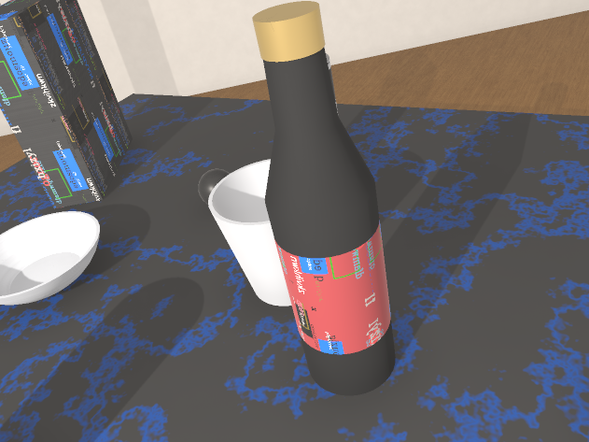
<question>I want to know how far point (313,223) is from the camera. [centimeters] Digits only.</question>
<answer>25.9</answer>
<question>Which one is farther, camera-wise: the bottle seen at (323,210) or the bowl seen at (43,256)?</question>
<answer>bowl</answer>
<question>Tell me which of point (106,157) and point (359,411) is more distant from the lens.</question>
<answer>point (106,157)</answer>
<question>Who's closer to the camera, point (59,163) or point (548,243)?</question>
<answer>point (548,243)</answer>
